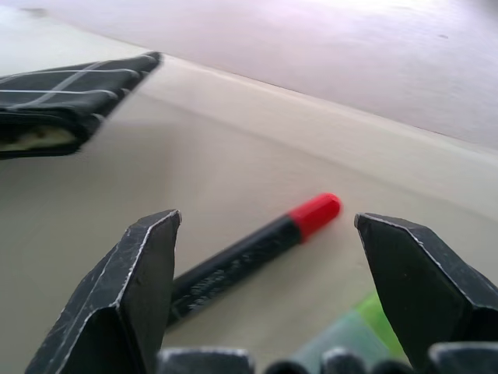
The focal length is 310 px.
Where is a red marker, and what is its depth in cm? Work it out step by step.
Position in the image: (196, 287)
Opposite edges: (240, 240), (257, 269)
Apparent span = √((257 − 240)² + (269 − 240)²) = 34 px
True span ≈ 1.5 cm
Depth = focal length × true span ÷ apparent span = 310 × 1.5 ÷ 34 = 13.7 cm
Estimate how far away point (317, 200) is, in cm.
15.0
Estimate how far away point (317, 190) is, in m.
0.159
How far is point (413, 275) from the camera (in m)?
0.071
